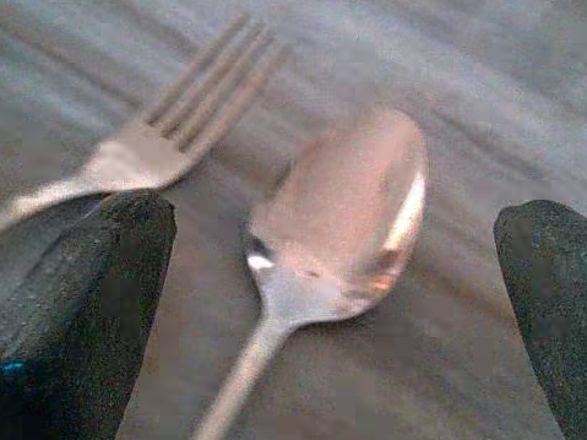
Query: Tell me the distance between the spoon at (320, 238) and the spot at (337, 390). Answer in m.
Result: 0.036
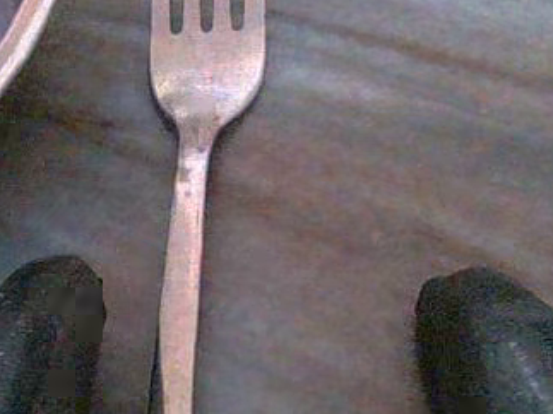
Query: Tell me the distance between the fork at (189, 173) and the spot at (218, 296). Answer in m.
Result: 0.024
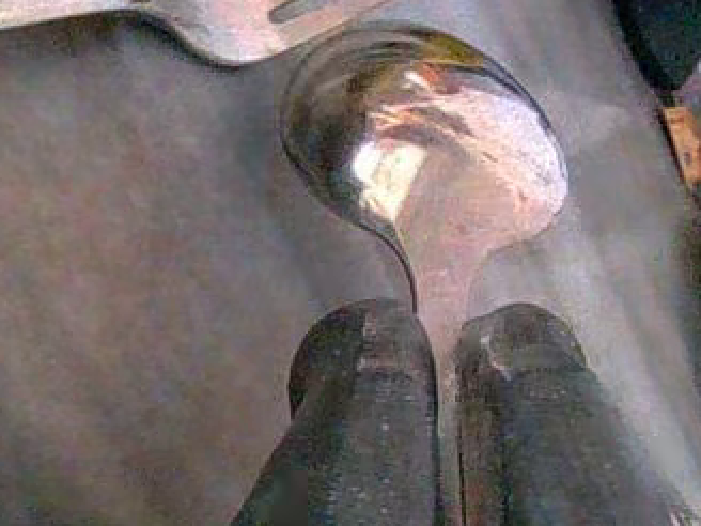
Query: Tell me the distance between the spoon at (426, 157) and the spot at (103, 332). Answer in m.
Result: 0.058
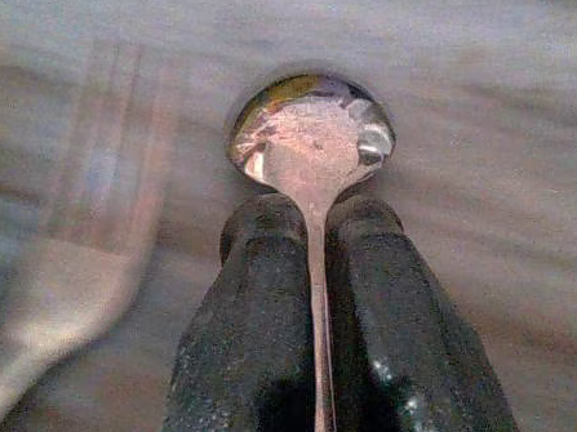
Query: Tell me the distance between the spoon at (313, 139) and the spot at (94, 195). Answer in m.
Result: 0.054
